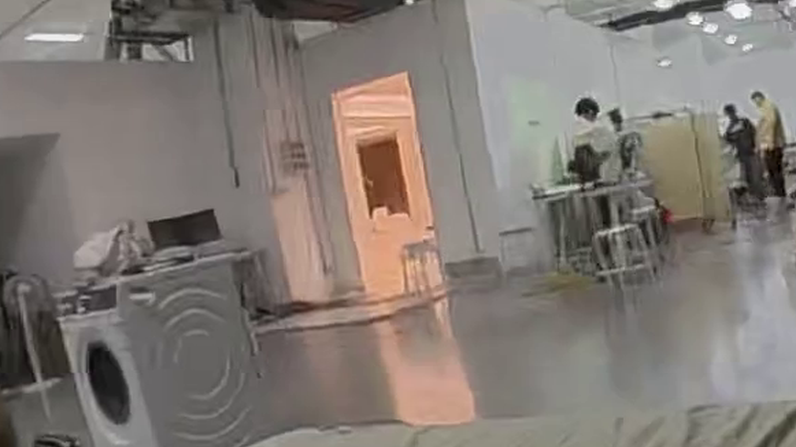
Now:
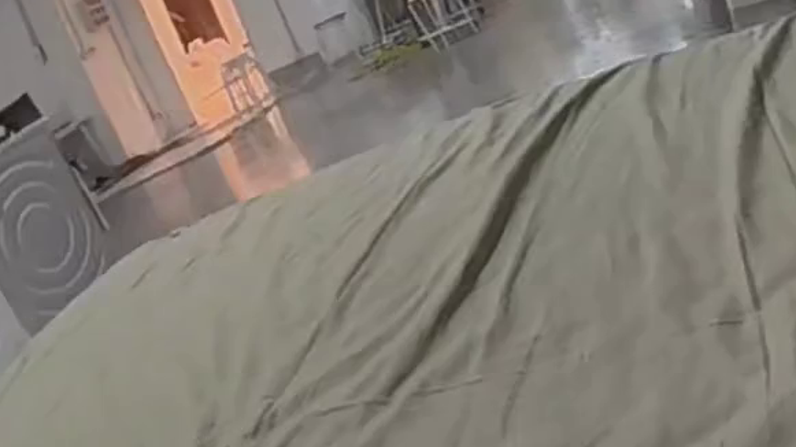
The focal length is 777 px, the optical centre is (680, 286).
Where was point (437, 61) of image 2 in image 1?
[610, 296]
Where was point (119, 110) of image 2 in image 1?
[295, 253]
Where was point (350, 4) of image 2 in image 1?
[537, 220]
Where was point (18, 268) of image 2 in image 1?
[168, 386]
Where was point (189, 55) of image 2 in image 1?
[373, 221]
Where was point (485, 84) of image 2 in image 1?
[653, 335]
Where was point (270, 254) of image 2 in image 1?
out of view
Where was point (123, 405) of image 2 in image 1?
out of view
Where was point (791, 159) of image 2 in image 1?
out of view
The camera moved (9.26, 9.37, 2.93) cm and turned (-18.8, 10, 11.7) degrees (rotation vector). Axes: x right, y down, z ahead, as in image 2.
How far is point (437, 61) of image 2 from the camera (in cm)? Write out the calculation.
Same point in image 1: (610, 296)
Lens distortion: too large to triangulate
Estimated depth ~ 498.4 cm
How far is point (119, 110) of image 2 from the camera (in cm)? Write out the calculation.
Same point in image 1: (295, 253)
Lens distortion: too large to triangulate
Estimated depth ~ 609.2 cm
